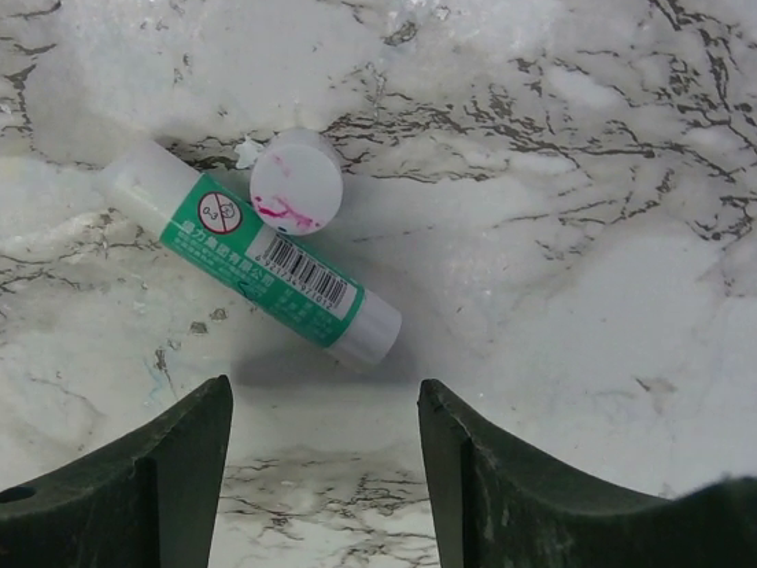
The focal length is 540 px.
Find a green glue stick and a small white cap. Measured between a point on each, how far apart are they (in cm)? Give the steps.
Green glue stick: at (205, 224), depth ≈ 11.8 cm
Small white cap: at (295, 185), depth ≈ 11.3 cm
Gap across the image ≈ 2.2 cm
Depth gap = 11.8 − 11.3 = 0.5 cm
Distance = √(gap across the image² + depth gap²) = √(2.2² + 0.5²) = 2.3 cm
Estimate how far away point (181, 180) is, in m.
0.117
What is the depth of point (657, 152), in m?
0.132
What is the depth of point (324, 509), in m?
0.186
